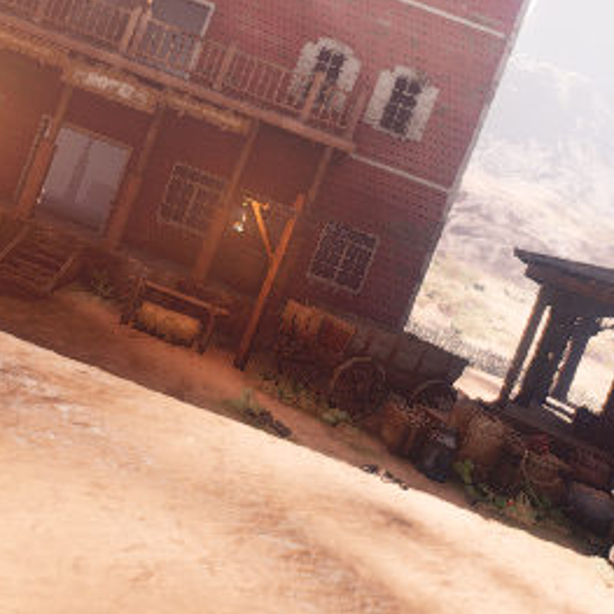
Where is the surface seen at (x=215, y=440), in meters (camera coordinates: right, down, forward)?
(-1.13, 1.56, 9.10)

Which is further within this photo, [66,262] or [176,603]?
[66,262]

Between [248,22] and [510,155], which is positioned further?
[510,155]

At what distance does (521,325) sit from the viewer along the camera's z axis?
139 ft

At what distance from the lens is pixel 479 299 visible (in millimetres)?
43383

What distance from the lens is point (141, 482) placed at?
22.8 ft

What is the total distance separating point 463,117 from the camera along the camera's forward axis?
18.4 meters

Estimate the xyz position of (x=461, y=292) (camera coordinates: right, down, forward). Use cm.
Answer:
(846, -100, 4302)

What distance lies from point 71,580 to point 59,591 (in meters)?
0.18

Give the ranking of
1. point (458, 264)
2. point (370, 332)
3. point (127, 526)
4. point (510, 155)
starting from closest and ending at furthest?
point (127, 526)
point (370, 332)
point (458, 264)
point (510, 155)

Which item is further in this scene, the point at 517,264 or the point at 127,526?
the point at 517,264

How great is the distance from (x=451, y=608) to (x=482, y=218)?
5256cm

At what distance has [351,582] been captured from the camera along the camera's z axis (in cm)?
675

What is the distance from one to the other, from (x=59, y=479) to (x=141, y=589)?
1.53 m

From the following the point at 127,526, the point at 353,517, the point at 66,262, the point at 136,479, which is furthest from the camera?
the point at 66,262

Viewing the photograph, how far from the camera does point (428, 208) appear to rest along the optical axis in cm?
1859

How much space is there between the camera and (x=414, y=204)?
1856cm

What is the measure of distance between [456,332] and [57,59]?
1034 inches

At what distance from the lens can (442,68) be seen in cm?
1825

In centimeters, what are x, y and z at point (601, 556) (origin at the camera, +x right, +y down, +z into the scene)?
(393, 333, 1094)

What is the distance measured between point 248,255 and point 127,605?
41.4ft

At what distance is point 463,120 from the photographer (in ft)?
60.4

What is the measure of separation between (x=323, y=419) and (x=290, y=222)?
3.61 m
